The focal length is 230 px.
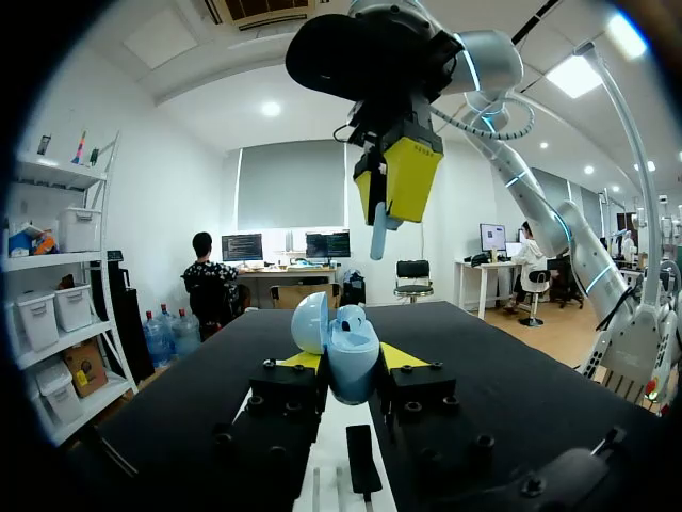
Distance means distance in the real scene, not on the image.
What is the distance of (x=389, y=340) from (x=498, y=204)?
334.9cm

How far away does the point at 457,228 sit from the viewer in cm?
271.2

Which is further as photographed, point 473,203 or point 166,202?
point 473,203

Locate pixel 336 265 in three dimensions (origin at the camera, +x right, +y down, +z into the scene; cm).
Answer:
(-16.8, 5.1, 244.1)

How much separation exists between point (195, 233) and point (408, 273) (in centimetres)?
250.2

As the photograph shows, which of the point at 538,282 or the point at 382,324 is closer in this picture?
the point at 382,324

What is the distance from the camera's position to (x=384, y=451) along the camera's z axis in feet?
0.51

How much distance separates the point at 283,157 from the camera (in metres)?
2.81

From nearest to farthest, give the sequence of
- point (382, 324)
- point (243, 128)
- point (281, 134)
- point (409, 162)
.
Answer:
point (409, 162)
point (382, 324)
point (243, 128)
point (281, 134)

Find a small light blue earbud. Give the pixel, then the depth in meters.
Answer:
(379, 233), 0.117 meters

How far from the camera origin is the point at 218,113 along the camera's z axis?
1.75 m

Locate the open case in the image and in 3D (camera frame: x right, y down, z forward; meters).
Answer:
(342, 346), at (-0.004, 0.040, 0.101)

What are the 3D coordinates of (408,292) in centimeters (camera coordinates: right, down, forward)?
(48.5, 27.6, 186.1)

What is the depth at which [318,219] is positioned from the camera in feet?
9.39

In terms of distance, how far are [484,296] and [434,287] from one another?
0.87 meters

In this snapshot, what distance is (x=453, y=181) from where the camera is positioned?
2.69 meters

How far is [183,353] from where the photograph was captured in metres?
1.38

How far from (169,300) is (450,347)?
2.53m

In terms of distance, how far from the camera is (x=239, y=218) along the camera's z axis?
110.74 inches
